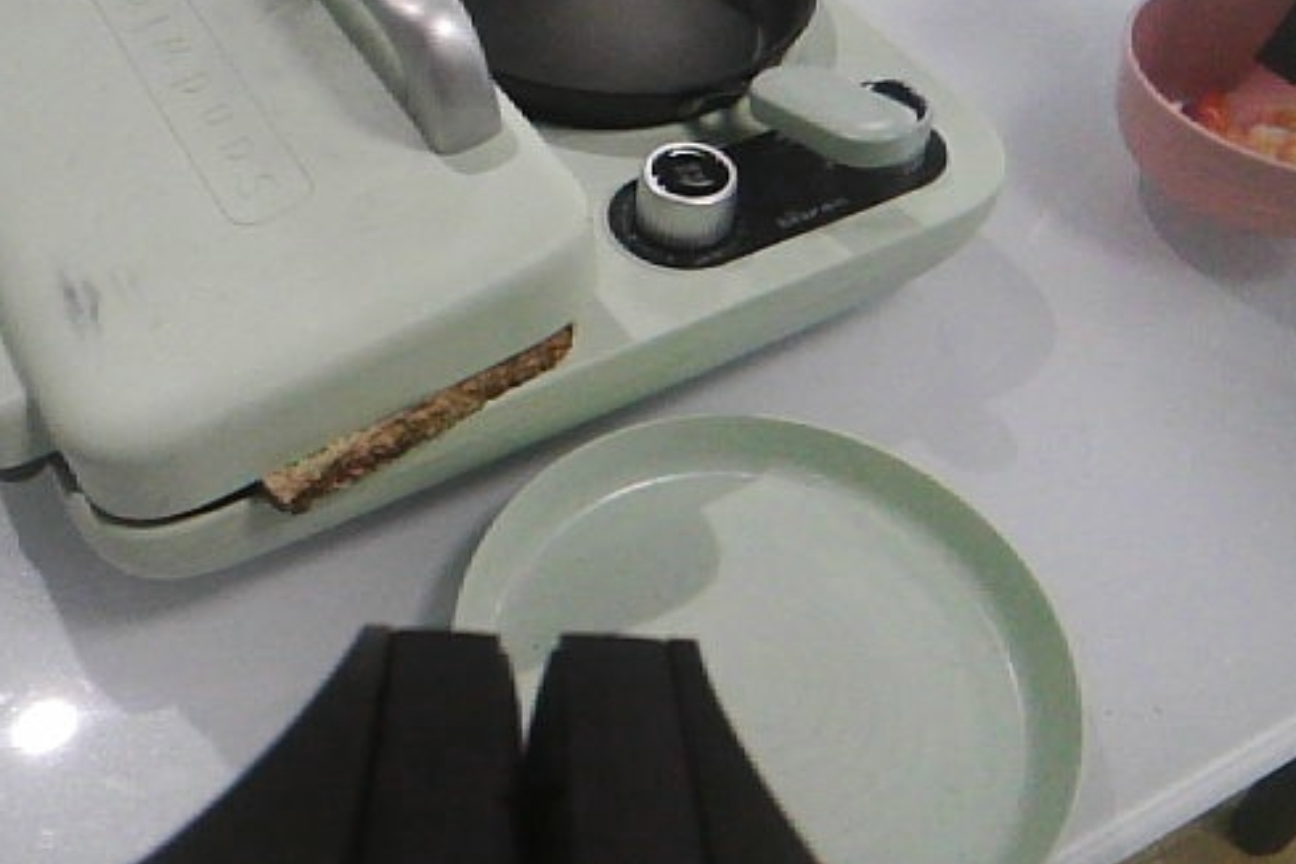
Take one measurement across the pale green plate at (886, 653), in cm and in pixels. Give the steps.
Physical size ≈ 18.1 cm
Edge pixels: (553, 466), (1060, 823)
Apparent size = √((1060 - 553)² + (823 - 466)²) = 620 px
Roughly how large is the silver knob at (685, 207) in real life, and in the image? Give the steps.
Physical size ≈ 3.8 cm
Edge pixels: (685, 141), (685, 247)
Apparent size = 247 - 141 = 106 px
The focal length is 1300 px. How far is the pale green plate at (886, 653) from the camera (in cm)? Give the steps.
Distance from the camera = focal length · physical size / apparent size = 1300 · 18.1 / 620 = 38.0 cm
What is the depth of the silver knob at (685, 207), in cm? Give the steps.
Distance from the camera = focal length · physical size / apparent size = 1300 · 3.8 / 106 = 46.6 cm
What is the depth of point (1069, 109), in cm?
58.8
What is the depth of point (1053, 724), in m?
0.383
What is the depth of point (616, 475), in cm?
43.5
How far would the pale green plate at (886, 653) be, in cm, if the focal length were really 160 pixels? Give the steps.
Distance from the camera = focal length · physical size / apparent size = 160 · 18.1 / 620 = 4.7 cm
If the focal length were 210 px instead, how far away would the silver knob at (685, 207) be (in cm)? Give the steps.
Distance from the camera = focal length · physical size / apparent size = 210 · 3.8 / 106 = 7.5 cm
